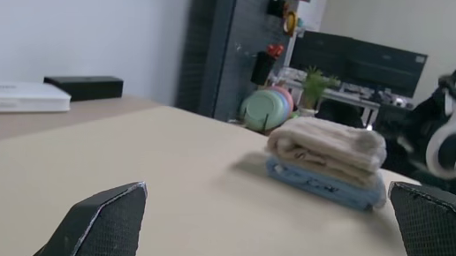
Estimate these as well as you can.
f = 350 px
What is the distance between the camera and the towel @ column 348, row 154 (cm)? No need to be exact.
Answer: It's 46 centimetres away.
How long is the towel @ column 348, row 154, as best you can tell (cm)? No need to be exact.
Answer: It measures roughly 15 centimetres.
